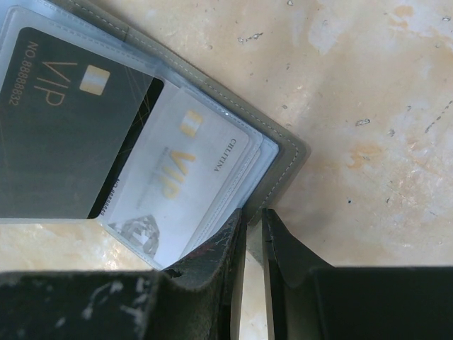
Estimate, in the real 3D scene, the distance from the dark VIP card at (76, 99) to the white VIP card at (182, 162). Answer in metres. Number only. 0.051
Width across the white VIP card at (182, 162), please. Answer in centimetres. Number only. 4.7
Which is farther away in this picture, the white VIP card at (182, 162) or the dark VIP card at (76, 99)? white VIP card
